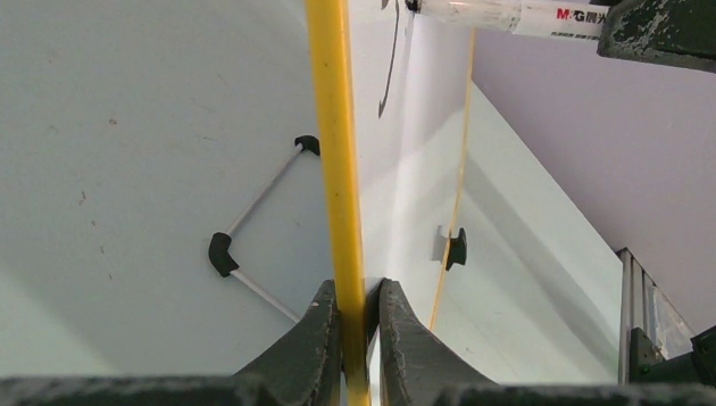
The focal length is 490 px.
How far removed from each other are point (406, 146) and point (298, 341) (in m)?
0.082

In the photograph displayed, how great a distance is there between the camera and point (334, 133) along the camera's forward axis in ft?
0.303

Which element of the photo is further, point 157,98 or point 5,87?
point 157,98

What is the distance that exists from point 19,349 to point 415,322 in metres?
0.176

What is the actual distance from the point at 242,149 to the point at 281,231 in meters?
0.067

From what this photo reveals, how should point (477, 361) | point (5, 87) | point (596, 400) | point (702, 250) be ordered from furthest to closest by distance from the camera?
point (702, 250)
point (477, 361)
point (5, 87)
point (596, 400)

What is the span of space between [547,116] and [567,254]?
0.254 m

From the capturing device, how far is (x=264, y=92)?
39.7 centimetres

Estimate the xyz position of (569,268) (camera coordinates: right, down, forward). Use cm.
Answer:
(26.5, 8.2, 59.9)

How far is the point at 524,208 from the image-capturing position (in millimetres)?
614

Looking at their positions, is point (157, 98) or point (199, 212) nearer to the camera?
point (199, 212)

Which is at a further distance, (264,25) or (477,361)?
(264,25)

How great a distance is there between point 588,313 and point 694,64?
490 millimetres

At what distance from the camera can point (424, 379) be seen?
35 mm

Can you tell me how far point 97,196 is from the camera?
25.4cm

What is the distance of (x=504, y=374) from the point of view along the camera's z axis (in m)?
0.392

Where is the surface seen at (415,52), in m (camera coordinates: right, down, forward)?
(0.018, -0.047, 0.157)

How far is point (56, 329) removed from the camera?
20.6cm

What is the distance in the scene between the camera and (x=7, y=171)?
0.764ft

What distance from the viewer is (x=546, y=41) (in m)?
0.739

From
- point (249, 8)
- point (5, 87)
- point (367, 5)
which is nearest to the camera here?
point (367, 5)

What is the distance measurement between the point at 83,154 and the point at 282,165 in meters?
0.133

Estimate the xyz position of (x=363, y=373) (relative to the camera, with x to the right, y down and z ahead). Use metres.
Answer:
(0.001, 0.040, 0.114)
